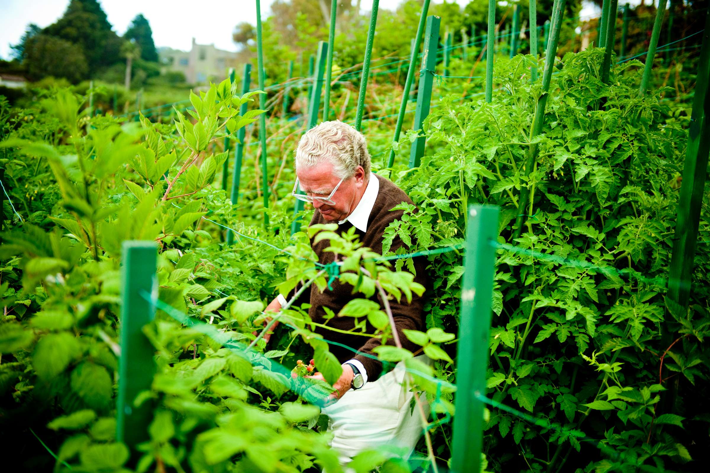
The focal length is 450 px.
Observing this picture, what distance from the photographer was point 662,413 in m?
1.63

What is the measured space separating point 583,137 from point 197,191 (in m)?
1.56

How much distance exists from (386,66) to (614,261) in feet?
22.7

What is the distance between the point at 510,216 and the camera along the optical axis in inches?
70.2

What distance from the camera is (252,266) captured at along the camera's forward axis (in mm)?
2521

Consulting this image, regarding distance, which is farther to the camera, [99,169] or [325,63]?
[325,63]

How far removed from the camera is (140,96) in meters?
11.2

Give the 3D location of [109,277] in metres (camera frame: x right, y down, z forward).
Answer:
(-0.55, 0.09, 1.01)

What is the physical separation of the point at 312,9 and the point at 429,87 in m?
21.5

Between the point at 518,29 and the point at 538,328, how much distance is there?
6119mm

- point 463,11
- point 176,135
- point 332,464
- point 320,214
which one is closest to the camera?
point 332,464

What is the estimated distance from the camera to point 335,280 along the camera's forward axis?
2.14m

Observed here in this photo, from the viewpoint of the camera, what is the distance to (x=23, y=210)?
9.91ft

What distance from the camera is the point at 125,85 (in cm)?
2700

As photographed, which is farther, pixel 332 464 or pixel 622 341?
pixel 622 341

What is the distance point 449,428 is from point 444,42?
6739mm

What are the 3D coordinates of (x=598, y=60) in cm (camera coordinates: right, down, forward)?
(102, -74, 187)

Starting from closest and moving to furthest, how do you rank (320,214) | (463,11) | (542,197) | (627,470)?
(627,470) < (542,197) < (320,214) < (463,11)

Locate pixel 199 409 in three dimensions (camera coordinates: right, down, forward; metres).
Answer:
(-0.33, 0.36, 0.93)

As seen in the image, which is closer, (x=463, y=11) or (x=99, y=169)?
(x=99, y=169)

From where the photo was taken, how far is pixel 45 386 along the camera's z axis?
104 centimetres

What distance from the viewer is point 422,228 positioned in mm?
1750

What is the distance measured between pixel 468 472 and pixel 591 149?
49.5 inches
